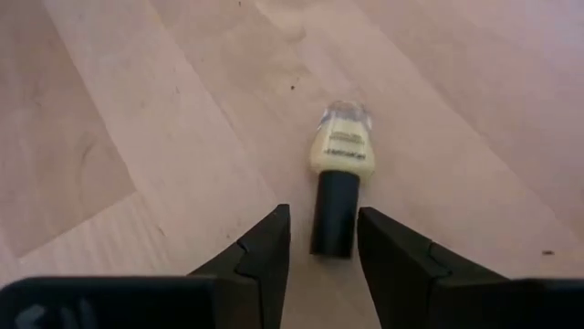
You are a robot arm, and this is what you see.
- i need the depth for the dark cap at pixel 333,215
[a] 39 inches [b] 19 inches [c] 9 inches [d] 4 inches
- [d] 4 inches
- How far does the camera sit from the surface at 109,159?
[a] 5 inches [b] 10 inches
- [a] 5 inches
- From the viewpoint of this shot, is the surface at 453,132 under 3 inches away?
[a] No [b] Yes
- [a] No
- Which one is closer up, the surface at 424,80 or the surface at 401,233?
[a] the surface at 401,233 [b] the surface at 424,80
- [a] the surface at 401,233
